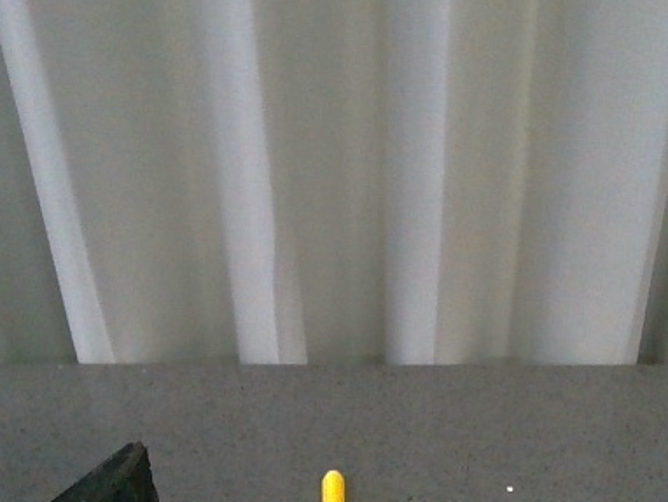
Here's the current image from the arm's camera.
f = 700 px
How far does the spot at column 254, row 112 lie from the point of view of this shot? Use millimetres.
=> 552
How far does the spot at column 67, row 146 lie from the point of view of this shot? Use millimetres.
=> 565
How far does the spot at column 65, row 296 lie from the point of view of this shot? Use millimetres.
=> 642
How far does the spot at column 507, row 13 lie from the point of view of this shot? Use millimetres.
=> 545
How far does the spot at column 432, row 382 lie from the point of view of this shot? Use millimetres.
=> 621
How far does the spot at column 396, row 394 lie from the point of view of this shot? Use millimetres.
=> 605
